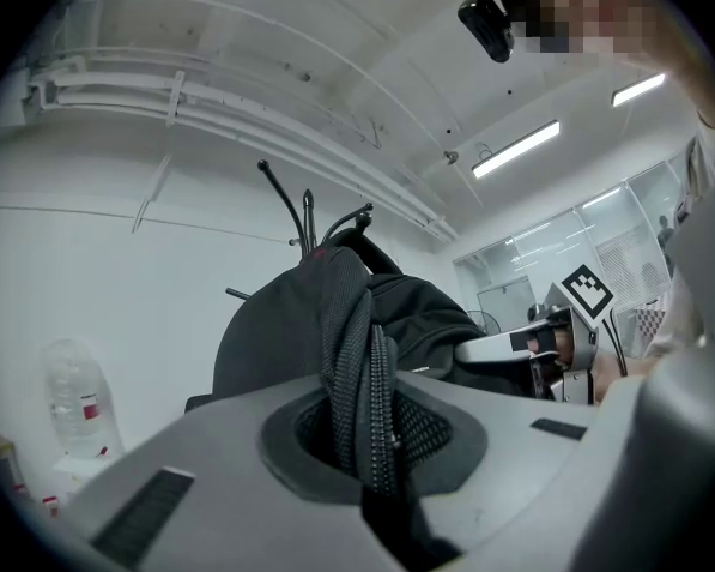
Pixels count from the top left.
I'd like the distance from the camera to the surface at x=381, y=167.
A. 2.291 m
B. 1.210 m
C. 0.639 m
A
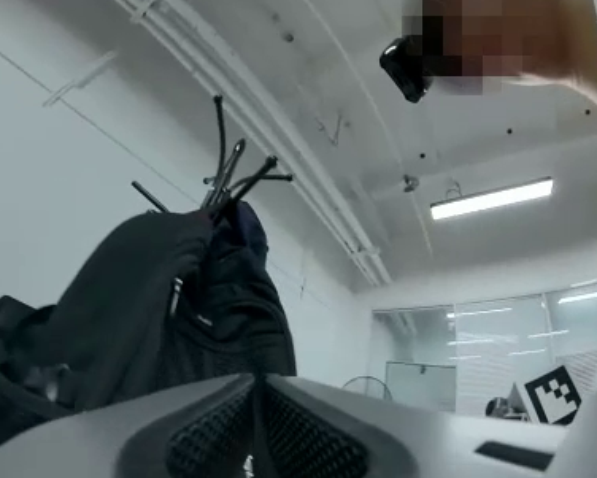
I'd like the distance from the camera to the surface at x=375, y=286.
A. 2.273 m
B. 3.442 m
B
